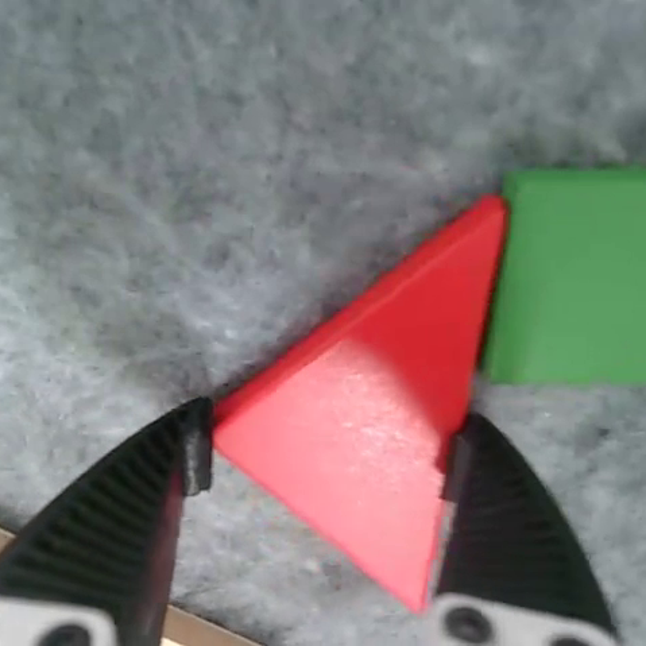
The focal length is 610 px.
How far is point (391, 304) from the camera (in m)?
0.097
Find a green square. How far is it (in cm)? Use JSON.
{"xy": [596, 275], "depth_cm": 9.5}
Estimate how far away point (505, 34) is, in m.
0.086
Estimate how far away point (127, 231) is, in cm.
10.4
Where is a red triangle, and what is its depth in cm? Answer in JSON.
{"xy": [374, 405], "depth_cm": 10.7}
